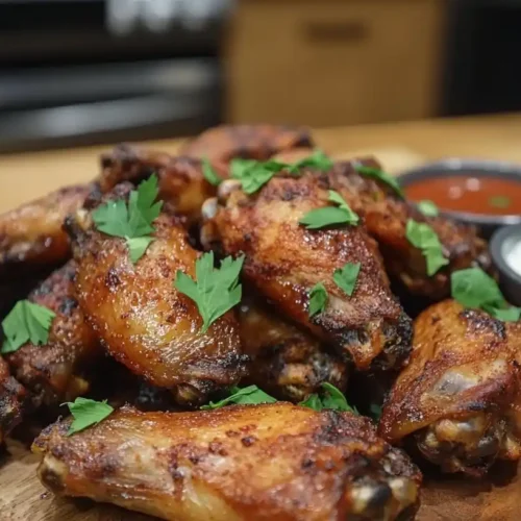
Q: What would the chicken drumette near <309, 265> measure tip to tip, in centimetres?
A: 8.6 centimeters, roughly.
Q: Verify: width of the green herb flake near <131, 218> > 6.1 centimeters? Return a boolean.
A: false
Q: How far is the green herb flake near <131, 218> located from the chicken wing flat near <153, 311>, in centimetres?
A: Just about 4.0 centimeters.
Q: What depth does the camera see the green herb flake near <131, 218> at, in centimetres?
A: Its depth is about 41.3 centimeters.
Q: Give your best guess for how wide the chicken drumette near <309, 265> is. Use centimetres.
A: It measures about 3.9 centimeters.
Q: how wide would u say the chicken wing flat near <153, 311> is
Use centimetres.
A: It measures about 4.3 centimeters.
Q: At what distance from the camera does the chicken drumette near <309, 265> appear, in centimetres?
A: Around 40.2 centimeters.
